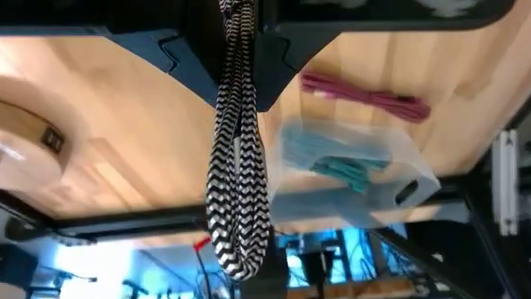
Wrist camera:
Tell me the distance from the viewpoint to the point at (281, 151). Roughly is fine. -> 36 cm
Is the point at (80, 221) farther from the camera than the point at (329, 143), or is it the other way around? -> the point at (80, 221)
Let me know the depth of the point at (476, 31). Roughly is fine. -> 28 cm
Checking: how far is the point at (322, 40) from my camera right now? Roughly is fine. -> 6 cm
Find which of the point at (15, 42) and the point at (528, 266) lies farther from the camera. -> the point at (528, 266)
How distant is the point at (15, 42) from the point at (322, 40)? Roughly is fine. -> 31 cm
